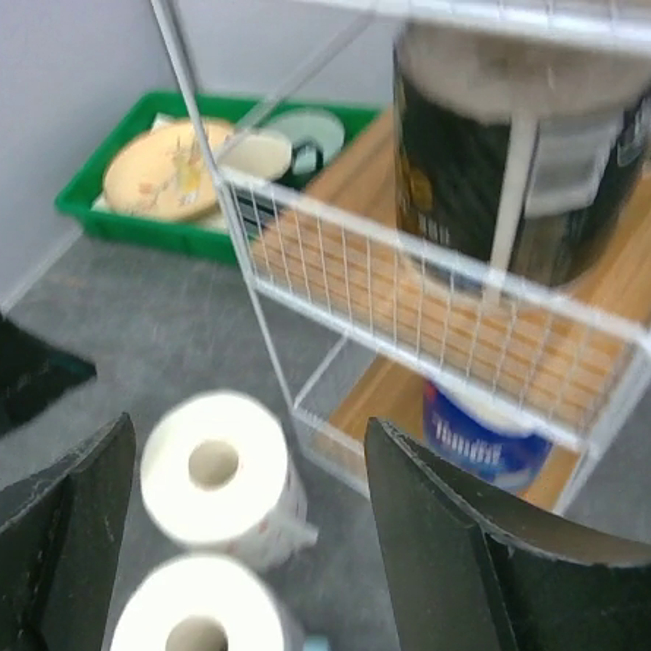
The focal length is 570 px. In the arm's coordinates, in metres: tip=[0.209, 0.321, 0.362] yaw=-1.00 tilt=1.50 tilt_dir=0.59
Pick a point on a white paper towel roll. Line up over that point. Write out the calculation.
White paper towel roll: pixel (221, 486)
Spot straight below the gripper: (354, 647)
Offset right in the picture ≈ -0.074 m
Offset up in the picture ≈ 0.089 m
Picture right, in the arm's axes = (cos(yaw), sin(yaw)) = (cos(-1.00), sin(-1.00)) = (0.540, -0.841)
Picture up, in the arm's axes = (-sin(yaw), cos(yaw)) = (0.841, 0.540)
Move = offset right × picture right + offset up × picture up = -0.074 × (0.540, -0.841) + 0.089 × (0.841, 0.540) = (0.035, 0.110) m
Goal = tip + move = (0.209, 0.321) + (0.035, 0.110) = (0.244, 0.431) m
Distance to move = √(0.035² + 0.110²) = 0.115 m
Lined up to begin with (within 0.02 m)? 0.115 ≥ 0.02, so no
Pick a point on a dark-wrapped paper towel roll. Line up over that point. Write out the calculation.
Dark-wrapped paper towel roll: pixel (524, 139)
Spot straight below the gripper: (354, 647)
Offset right in the picture ≈ 0.093 m
Offset up in the picture ≈ 0.095 m
Picture right, in the arm's axes = (cos(yaw), sin(yaw)) = (cos(-1.00), sin(-1.00)) = (0.540, -0.841)
Picture up, in the arm's axes = (-sin(yaw), cos(yaw)) = (0.841, 0.540)
Move = offset right × picture right + offset up × picture up = 0.093 × (0.540, -0.841) + 0.095 × (0.841, 0.540) = (0.130, -0.027) m
Goal = tip + move = (0.209, 0.321) + (0.130, -0.027) = (0.339, 0.294) m
Distance to move = √(0.130² + (-0.027)²) = 0.133 m
Lined up to begin with (within 0.02 m)? 0.133 ≥ 0.02, so no
